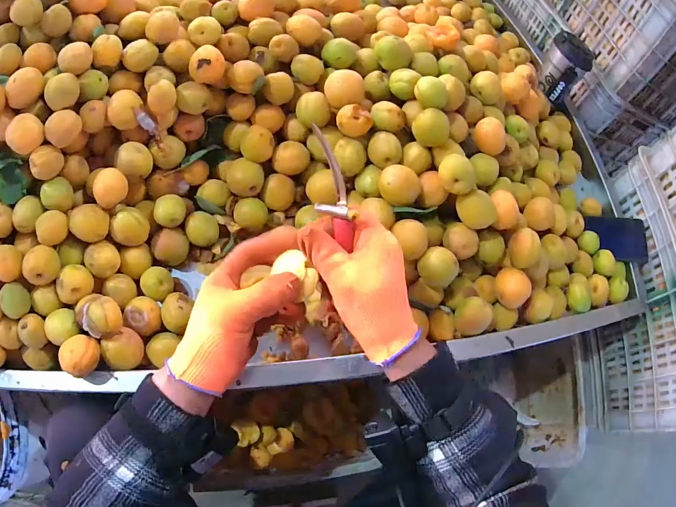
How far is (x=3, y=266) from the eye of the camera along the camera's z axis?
29.4 cm

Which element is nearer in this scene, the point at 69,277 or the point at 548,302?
the point at 69,277

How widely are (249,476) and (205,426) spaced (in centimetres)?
28.7

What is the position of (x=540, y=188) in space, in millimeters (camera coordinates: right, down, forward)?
(326, -103, 526)

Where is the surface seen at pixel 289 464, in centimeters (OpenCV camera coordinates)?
(-6.6, 33.6, 52.8)

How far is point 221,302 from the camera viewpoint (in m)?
0.29

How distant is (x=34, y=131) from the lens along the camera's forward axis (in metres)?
0.30

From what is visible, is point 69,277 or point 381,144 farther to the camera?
point 381,144

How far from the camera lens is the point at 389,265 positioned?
30.4cm

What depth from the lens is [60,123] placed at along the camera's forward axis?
1.014ft

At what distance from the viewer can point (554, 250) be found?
0.48 metres

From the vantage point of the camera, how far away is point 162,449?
10.47 inches

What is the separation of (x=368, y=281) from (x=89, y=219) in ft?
1.05

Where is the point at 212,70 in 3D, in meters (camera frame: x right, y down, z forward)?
(-0.141, -0.224, 0.396)

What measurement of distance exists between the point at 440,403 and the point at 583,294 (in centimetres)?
35.7

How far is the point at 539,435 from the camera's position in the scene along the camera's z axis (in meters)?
0.77

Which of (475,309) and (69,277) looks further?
(475,309)

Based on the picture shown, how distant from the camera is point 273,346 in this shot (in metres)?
0.44

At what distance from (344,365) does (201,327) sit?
0.18 m

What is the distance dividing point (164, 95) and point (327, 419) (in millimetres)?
518

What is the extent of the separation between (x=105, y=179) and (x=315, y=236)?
26.1 cm
